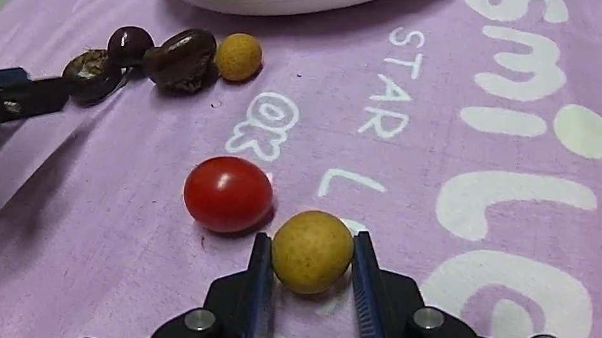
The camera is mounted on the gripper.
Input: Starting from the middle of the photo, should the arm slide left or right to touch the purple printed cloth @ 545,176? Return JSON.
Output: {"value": "right"}
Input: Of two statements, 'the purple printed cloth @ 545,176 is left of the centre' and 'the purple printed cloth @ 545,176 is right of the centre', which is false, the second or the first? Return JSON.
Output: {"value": "the first"}
